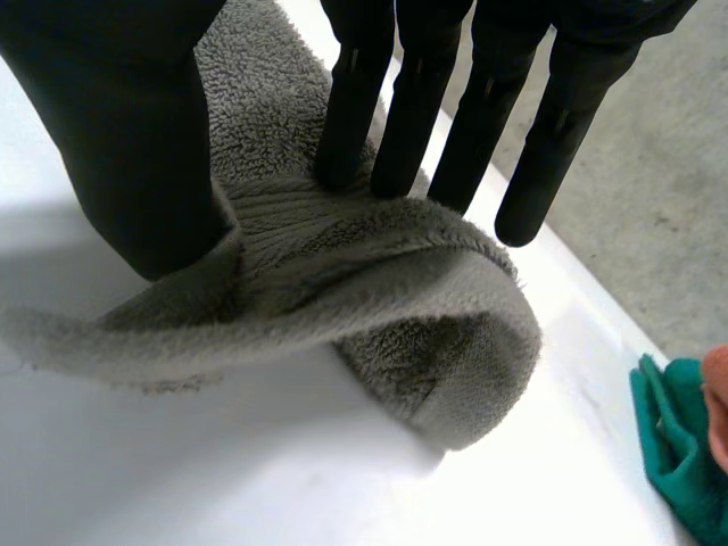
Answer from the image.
Q1. Range to the teal cloth at pixel x=681, y=456 in inches?
A1. roughly 10.1in

Q2. Say how far the surface at x=581, y=263 is from the teal cloth at pixel x=681, y=456. In inches, please.
A2. roughly 15.6in

Q3. Depth check: which is nearer the camera, the surface at x=581, y=263 or the surface at x=610, y=448?
A3. the surface at x=610, y=448

Q4. Which of the surface at x=626, y=191 and the surface at x=720, y=435 is at the front, depth-wise?
A4. the surface at x=720, y=435

Q5. Please determine whether the surface at x=609, y=493 is closer to the camera than the surface at x=605, y=220.
A5. yes

Q6. Would you say the surface at x=642, y=416 lies more than 22in from where the camera is?
A6. no

